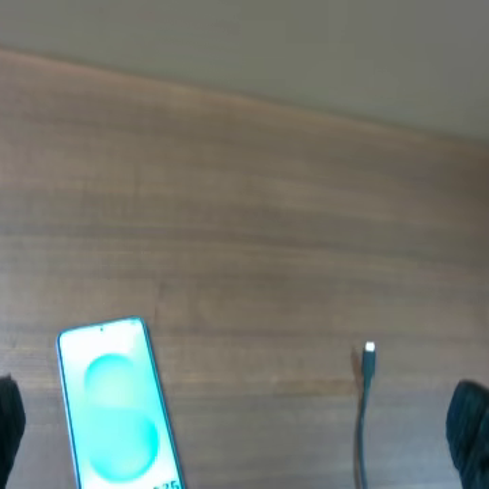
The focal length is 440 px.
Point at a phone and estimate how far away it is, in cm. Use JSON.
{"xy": [125, 459], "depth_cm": 31.7}
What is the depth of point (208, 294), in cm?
41.7
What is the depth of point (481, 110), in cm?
65.1
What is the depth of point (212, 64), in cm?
54.4
